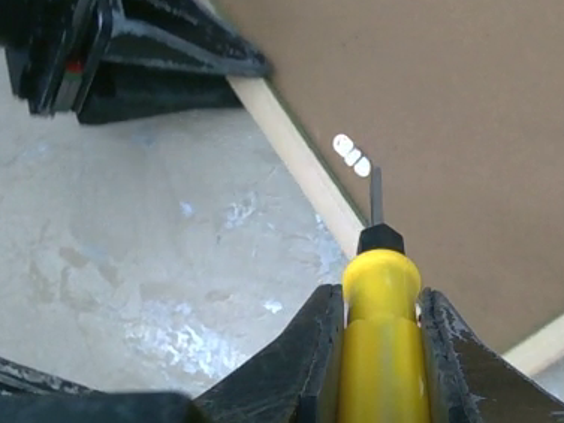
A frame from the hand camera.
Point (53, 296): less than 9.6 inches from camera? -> Nope
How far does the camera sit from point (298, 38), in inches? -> 12.9 inches
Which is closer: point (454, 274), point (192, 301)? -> Point (454, 274)
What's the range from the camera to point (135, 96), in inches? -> 12.3 inches
